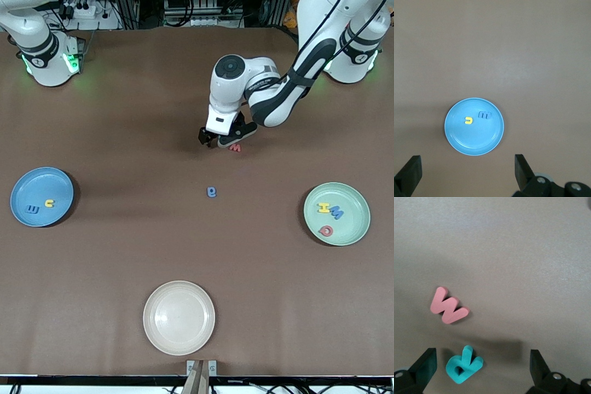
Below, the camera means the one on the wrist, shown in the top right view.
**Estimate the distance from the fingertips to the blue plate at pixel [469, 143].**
The fingertips are 400 millimeters from the blue plate at pixel [469, 143].

